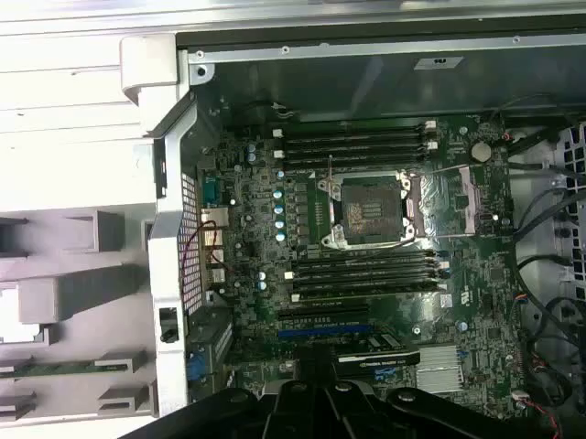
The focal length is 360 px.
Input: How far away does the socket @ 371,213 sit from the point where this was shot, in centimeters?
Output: 35.7cm
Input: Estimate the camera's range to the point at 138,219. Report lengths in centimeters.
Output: 36.7cm
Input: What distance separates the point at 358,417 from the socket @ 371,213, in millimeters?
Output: 278mm
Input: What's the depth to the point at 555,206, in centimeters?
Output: 31.2cm
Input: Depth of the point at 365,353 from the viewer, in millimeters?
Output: 286mm
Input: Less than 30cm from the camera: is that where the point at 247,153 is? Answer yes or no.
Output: no
